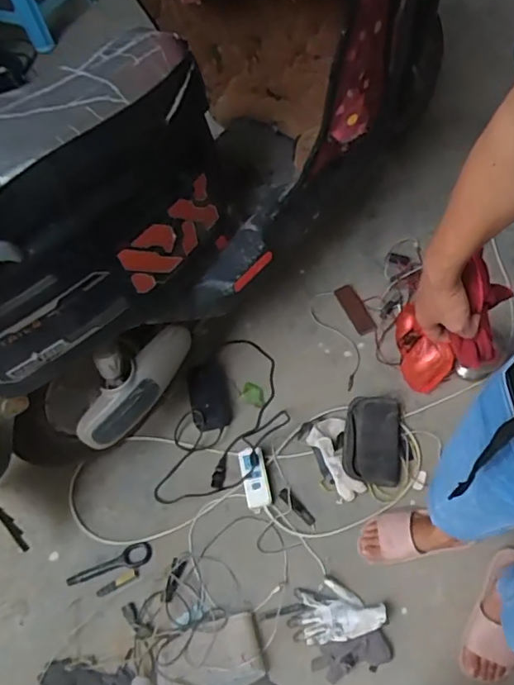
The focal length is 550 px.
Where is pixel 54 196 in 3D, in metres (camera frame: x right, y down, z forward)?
(-0.318, -0.231, 0.882)

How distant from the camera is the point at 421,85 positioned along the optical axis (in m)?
1.672

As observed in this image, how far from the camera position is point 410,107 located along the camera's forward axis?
1.671 meters

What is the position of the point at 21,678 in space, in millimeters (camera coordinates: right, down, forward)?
(-513, 735, 1221)

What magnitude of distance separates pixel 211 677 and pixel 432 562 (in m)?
0.525

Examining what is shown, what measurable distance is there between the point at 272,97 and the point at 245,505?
1116mm

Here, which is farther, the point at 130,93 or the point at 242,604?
the point at 242,604

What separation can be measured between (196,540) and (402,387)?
2.088 feet

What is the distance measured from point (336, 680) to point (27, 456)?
83.2 cm

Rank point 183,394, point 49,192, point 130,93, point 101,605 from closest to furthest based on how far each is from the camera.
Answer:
point 49,192 → point 130,93 → point 101,605 → point 183,394

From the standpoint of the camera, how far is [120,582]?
128.7cm

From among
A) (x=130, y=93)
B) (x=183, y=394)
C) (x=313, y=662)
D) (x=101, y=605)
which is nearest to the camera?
(x=130, y=93)

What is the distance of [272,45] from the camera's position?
1509mm

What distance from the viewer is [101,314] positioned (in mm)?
1016

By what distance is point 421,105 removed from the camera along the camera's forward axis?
173.2 cm

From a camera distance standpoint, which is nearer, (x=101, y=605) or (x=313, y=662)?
(x=313, y=662)

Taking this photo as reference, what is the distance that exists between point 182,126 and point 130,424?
64.8 centimetres

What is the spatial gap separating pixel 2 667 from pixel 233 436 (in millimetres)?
716

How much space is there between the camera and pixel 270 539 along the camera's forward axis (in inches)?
50.04

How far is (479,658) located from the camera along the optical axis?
3.497ft

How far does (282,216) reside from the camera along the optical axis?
1.336 m

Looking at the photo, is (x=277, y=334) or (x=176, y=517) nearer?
(x=176, y=517)

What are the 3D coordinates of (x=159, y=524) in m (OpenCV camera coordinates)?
(-0.234, 0.442, 1.342)
